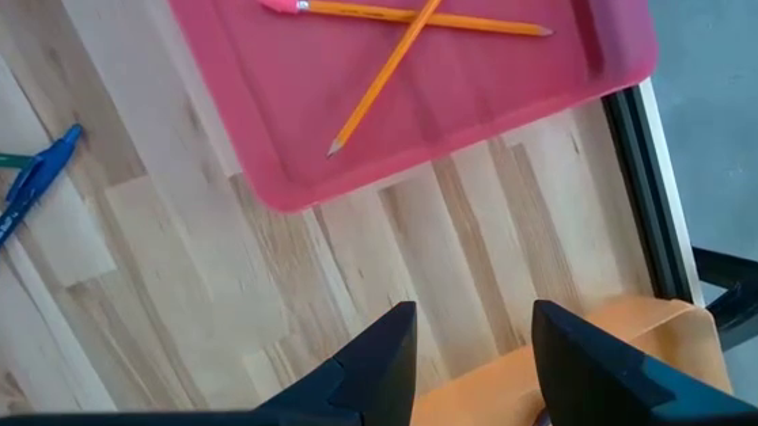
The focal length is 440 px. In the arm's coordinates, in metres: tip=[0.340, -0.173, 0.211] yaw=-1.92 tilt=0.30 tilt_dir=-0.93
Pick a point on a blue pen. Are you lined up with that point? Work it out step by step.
Blue pen: pixel (40, 172)
Where the gripper would land: (403, 237)
Error right in the image ≈ -0.226 m
Error up in the image ≈ 0.044 m
Image right, in the arm's axes = (cos(yaw), sin(yaw)) = (cos(-1.92), sin(-1.92)) = (-0.342, -0.940)
Image up, in the arm's axes = (-sin(yaw), cos(yaw)) = (0.940, -0.342)
Move = error right × image right + error up × image up = -0.226 × (-0.342, -0.940) + 0.044 × (0.940, -0.342) = (0.119, 0.197) m
Target = tip + move = (0.340, -0.173) + (0.119, 0.197) = (0.459, 0.024) m
Distance to move = √(0.119² + 0.197²) = 0.230 m
Lined up (within 0.02 m)? 0.230 ≥ 0.02, so no
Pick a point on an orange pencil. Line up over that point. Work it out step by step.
Orange pencil: pixel (417, 25)
Where the gripper would land: (403, 237)
Error right in the image ≈ 0.008 m
Error up in the image ≈ 0.144 m
Image right, in the arm's axes = (cos(yaw), sin(yaw)) = (cos(-1.92), sin(-1.92)) = (-0.342, -0.940)
Image up, in the arm's axes = (-sin(yaw), cos(yaw)) = (0.940, -0.342)
Move = error right × image right + error up × image up = 0.008 × (-0.342, -0.940) + 0.144 × (0.940, -0.342) = (0.133, -0.057) m
Target = tip + move = (0.340, -0.173) + (0.133, -0.057) = (0.473, -0.230) m
Distance to move = √(0.133² + (-0.057)²) = 0.145 m
Lined up before moving (within 0.02 m)? 0.145 ≥ 0.02, so no
